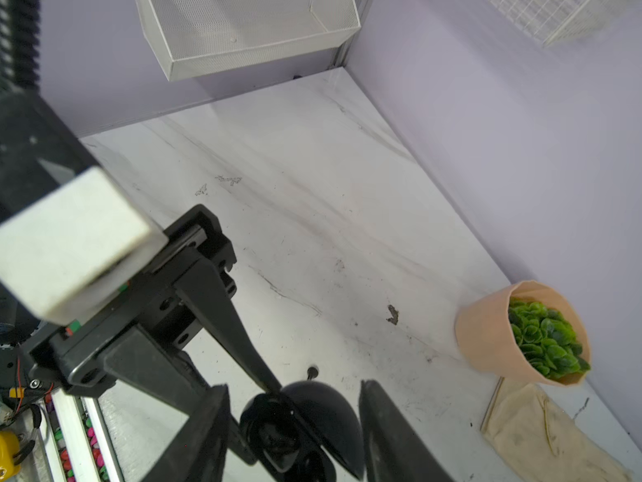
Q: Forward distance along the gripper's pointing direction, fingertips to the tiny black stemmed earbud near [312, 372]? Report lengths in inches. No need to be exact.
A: 9 inches
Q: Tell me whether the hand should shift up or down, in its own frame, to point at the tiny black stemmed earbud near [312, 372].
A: down
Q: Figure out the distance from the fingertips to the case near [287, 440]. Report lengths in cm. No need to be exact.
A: 3 centimetres
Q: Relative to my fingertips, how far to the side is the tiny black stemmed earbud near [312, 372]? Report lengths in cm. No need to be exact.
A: 3 centimetres to the right
